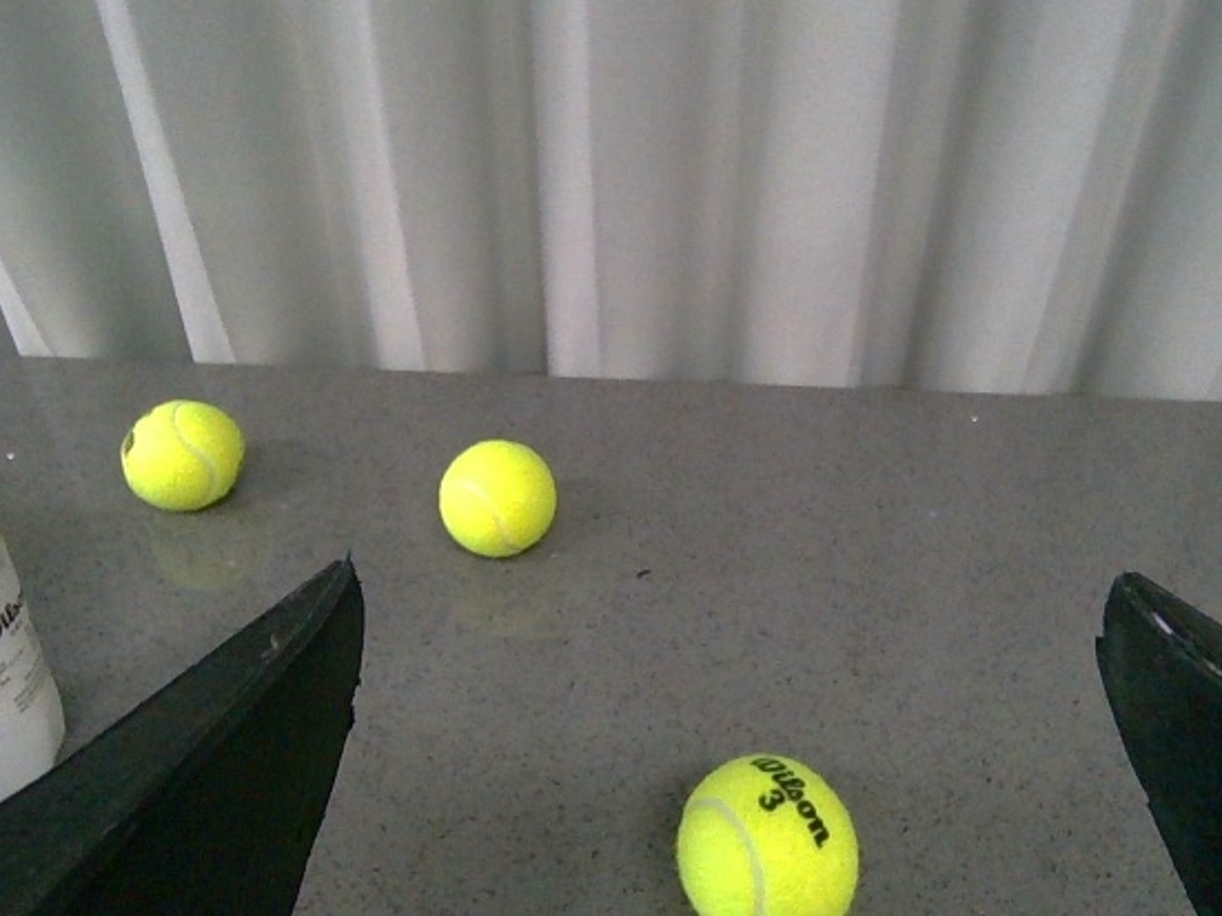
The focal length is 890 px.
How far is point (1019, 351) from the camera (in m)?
0.70
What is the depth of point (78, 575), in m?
0.50
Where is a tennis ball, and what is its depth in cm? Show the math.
Pixel: (766, 848)
Opposite edges: (679, 835), (854, 835)
Size in the image = 854 - 679 = 175 px
Actual size ≈ 6.5 cm
Depth = focal length · actual size / size in the image = 890 · 6.5 / 175 = 33.1 cm
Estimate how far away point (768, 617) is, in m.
0.48
